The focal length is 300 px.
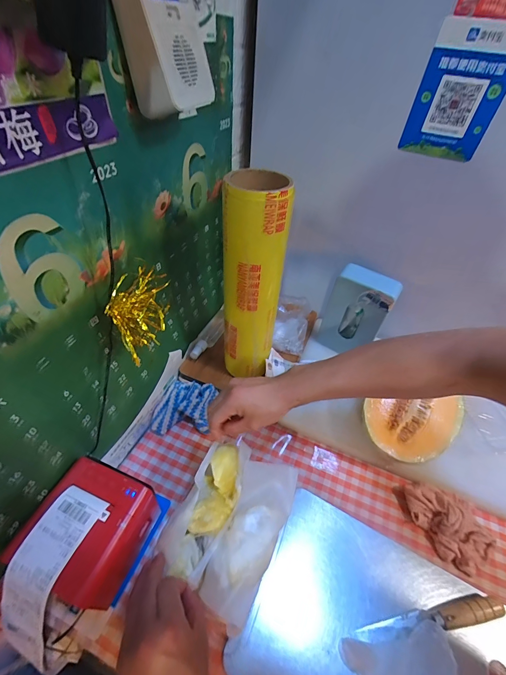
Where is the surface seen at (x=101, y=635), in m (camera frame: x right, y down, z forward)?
(-0.187, 0.368, 0.371)

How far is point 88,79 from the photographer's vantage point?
28.3cm

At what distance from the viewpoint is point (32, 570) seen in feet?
1.026

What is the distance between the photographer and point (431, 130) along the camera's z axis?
0.470 m

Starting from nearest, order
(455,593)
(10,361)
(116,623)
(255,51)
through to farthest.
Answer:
(10,361)
(116,623)
(455,593)
(255,51)

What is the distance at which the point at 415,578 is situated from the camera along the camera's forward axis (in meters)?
0.430

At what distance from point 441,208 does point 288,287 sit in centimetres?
34.7

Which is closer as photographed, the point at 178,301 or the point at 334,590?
the point at 334,590

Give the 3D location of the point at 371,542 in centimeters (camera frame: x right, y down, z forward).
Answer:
(18.1, 31.3, 45.9)

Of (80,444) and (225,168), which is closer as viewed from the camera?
(80,444)

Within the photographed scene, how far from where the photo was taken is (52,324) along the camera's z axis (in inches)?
12.92

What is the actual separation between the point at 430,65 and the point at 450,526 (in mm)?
664

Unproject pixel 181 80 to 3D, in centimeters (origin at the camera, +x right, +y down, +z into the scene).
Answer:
(-7.6, -27.5, 32.2)

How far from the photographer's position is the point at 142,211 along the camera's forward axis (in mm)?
406

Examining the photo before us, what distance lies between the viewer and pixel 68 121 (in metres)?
0.274

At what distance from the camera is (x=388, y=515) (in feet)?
1.582

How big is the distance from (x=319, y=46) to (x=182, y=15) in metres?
0.237

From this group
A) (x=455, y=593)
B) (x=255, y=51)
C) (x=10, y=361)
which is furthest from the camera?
(x=255, y=51)

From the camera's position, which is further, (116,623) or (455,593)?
(455,593)

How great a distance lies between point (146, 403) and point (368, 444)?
0.405m

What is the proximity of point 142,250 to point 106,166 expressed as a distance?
11.9cm

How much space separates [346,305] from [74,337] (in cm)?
47.8

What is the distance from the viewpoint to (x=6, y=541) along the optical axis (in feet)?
1.112
